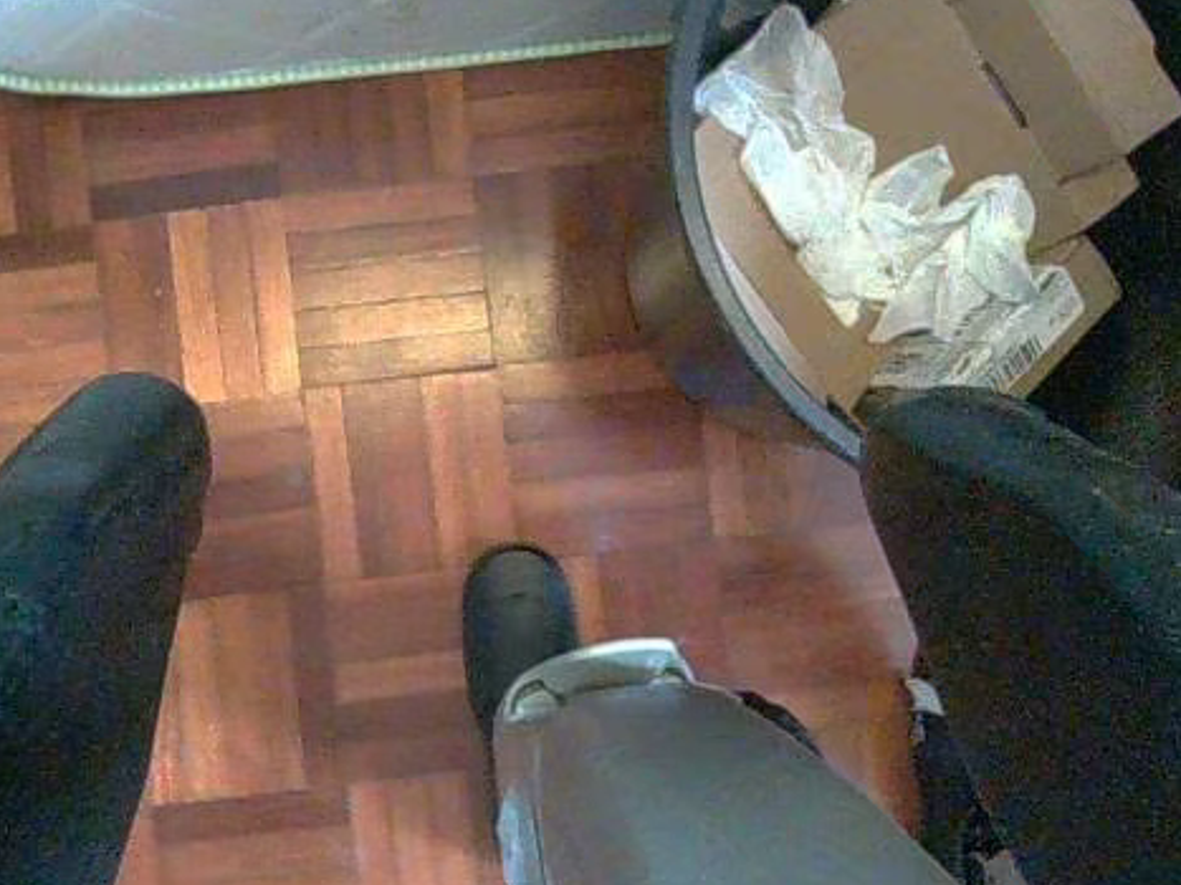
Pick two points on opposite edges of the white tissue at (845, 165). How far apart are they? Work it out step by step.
Physical span ≈ 17.2 cm
Edge pixels: (733, 53), (983, 303)
Span in the image = √((983 − 733)² + (303 − 53)²) = 354 px
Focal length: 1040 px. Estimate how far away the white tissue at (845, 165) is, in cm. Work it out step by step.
Distance from the camera = focal length × physical span ÷ span in the image = 1040 × 17.2 ÷ 354 = 50.5 cm
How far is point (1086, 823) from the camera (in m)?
0.072
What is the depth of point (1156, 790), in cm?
6.4
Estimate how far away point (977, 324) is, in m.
0.487
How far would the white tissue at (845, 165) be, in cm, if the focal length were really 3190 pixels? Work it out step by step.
Distance from the camera = focal length × physical span ÷ span in the image = 3190 × 17.2 ÷ 354 = 155.0 cm
